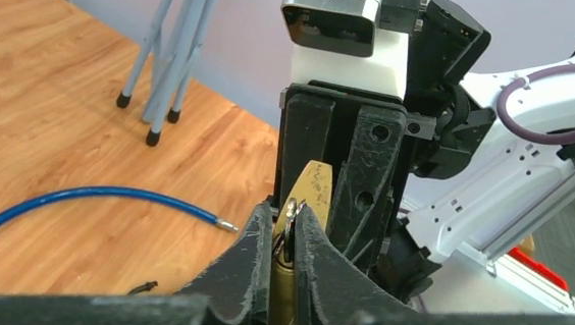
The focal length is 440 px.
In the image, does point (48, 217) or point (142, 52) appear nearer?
point (48, 217)

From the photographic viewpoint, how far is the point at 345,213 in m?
0.210

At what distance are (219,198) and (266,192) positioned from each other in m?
0.092

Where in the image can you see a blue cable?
(56,196)

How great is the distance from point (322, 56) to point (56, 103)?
0.560 m

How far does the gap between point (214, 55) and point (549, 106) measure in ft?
2.031

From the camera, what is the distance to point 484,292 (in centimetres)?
80.6

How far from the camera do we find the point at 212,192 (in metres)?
0.668

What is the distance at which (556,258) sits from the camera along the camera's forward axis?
287.9cm

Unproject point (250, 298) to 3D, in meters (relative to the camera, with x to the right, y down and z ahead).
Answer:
(-0.006, 0.023, 0.076)

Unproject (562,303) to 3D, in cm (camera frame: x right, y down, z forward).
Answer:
(56.9, 29.1, 90.3)

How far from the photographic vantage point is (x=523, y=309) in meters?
0.825

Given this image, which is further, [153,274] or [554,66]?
[153,274]

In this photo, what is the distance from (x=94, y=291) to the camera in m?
0.475

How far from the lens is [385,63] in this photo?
0.216 m

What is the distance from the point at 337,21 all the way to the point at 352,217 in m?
0.090

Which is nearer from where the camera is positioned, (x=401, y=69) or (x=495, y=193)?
(x=401, y=69)

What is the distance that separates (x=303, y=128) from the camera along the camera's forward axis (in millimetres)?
214

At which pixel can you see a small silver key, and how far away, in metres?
(294, 215), 0.130 metres

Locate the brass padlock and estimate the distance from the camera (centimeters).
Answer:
[312,186], 14.7 centimeters
